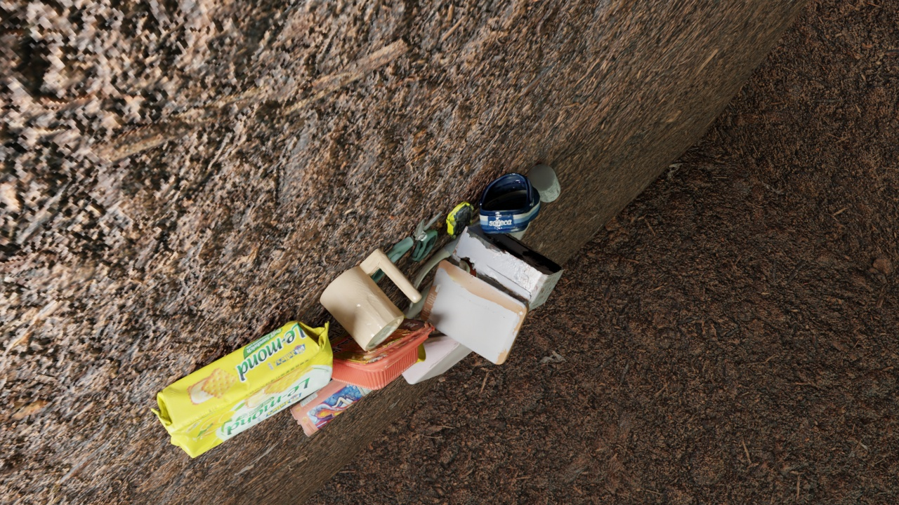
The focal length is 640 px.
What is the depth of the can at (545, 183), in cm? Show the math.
Edges: (535, 165), (554, 200)
Physical span parallel to the image plane: about 8.5 cm
Span in pixels = sqrt((554 - 535)^2 + (200 - 165)^2) = 40 px
Depth = focal length * physical span / span in pixels = 640 * 8.5 / 40 = 136.0 cm
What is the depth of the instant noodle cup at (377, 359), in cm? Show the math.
Edges: (333, 358), (433, 329)
Physical span parallel to the image plane: about 17.5 cm
Span in pixels = sqrt((433 - 333)^2 + (358 - 329)^2) = 104 px
Depth = focal length * physical span / span in pixels = 640 * 17.5 / 104 = 107.7 cm
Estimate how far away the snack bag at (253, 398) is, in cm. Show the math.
Edges: (165, 430), (329, 342)
Physical span parallel to the image plane: about 25.1 cm
Span in pixels = sqrt((329 - 165)^2 + (430 - 342)^2) = 186 px
Depth = focal length * physical span / span in pixels = 640 * 25.1 / 186 = 86.4 cm
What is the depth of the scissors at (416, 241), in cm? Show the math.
Edges: (371, 277), (441, 214)
Physical span parallel to the image plane: about 15.7 cm
Span in pixels = sqrt((441 - 371)^2 + (277 - 214)^2) = 94 px
Depth = focal length * physical span / span in pixels = 640 * 15.7 / 94 = 106.9 cm
